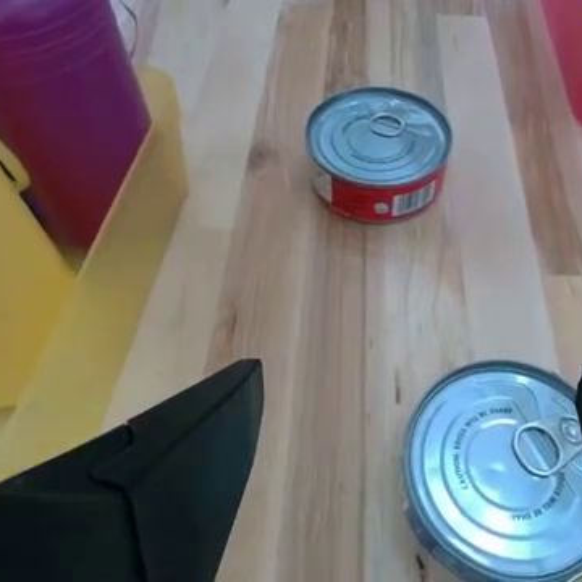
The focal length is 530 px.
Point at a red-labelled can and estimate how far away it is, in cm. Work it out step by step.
Location: (379, 134)
Opposite edges: (311, 155), (447, 155)
Size in the image = 447 - 311 = 136 px
Actual size: about 7.7 cm
Depth = focal length * actual size / size in the image = 530 * 7.7 / 136 = 30.0 cm
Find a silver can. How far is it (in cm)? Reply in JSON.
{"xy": [508, 511], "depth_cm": 19.3}
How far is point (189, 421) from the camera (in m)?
0.08
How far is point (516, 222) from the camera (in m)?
0.31
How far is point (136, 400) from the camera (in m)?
0.24
